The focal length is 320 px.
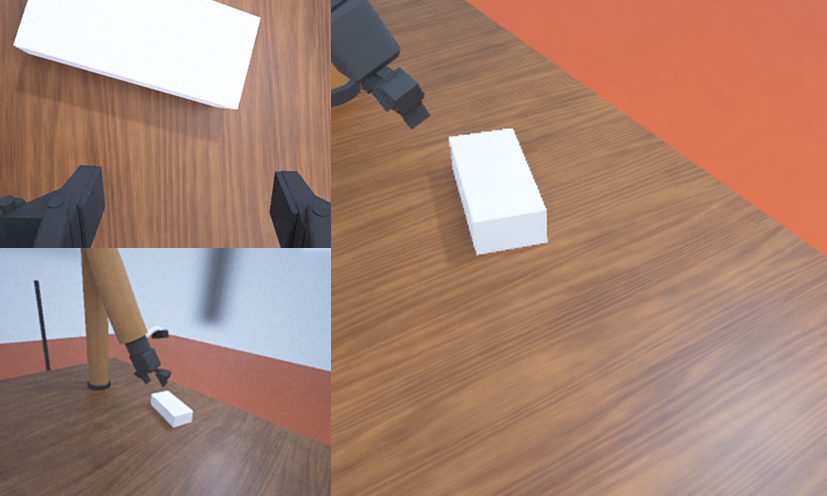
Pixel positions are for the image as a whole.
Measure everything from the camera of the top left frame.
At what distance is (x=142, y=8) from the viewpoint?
203mm

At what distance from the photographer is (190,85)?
21.3cm

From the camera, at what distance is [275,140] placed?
0.272 m

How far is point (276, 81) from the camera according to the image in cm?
26.8

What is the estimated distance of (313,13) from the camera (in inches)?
10.60

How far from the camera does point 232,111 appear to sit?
0.263m

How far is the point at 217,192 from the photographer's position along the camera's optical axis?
0.267 m

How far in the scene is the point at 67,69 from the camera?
0.236 meters

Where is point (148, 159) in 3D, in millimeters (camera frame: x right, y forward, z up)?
(-13, 254, -27)

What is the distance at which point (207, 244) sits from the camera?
0.881ft
